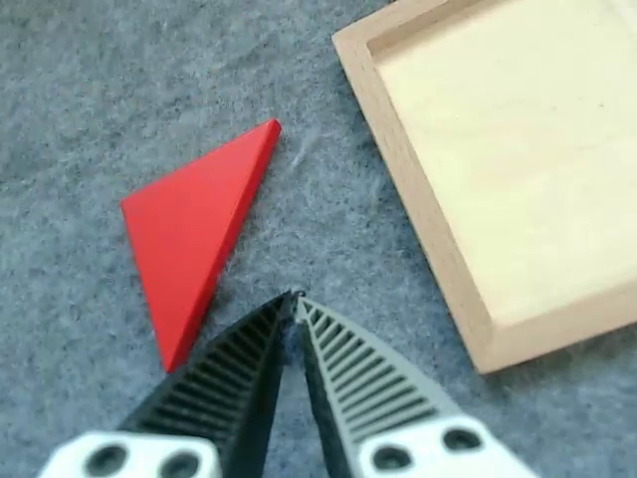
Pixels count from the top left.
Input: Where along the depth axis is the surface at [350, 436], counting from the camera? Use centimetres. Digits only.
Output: 7.9
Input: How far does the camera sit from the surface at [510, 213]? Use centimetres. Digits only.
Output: 13.6
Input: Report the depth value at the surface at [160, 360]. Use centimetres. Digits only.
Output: 16.0
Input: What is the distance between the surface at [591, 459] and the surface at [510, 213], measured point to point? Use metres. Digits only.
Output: 0.071
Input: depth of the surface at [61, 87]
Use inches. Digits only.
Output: 7.8
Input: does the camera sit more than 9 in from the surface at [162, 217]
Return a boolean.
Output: False
